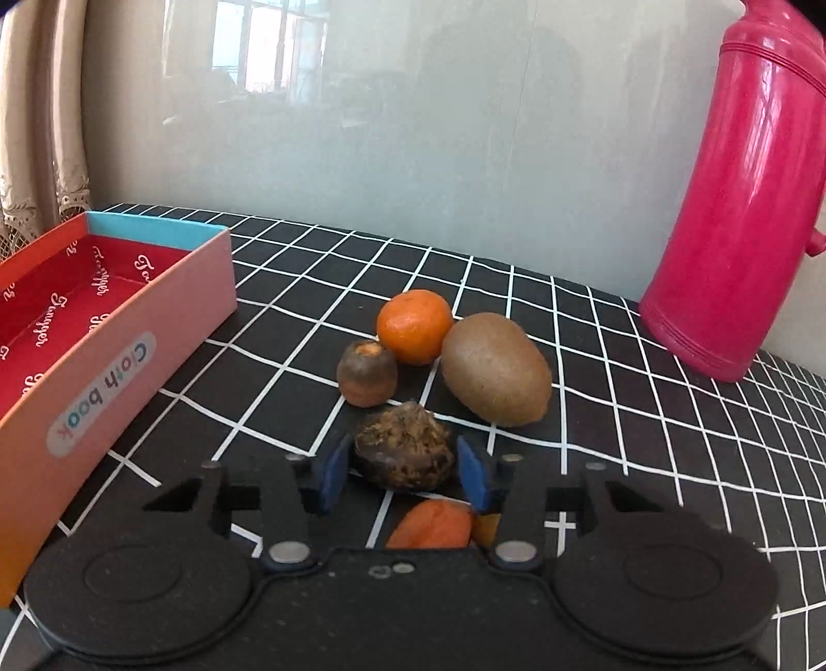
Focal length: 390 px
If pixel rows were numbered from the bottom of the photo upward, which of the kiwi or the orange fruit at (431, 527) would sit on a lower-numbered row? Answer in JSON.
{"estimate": "the orange fruit"}

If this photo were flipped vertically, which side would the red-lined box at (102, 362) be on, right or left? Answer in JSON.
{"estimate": "left"}

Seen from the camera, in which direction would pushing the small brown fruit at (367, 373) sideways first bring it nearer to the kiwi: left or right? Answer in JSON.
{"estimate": "right"}

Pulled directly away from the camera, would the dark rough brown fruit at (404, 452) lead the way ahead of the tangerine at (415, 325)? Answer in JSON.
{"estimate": "no"}

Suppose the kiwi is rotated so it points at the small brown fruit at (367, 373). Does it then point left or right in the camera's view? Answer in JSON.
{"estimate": "left"}

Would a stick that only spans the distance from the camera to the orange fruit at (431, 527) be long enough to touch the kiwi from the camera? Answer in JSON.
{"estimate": "no"}

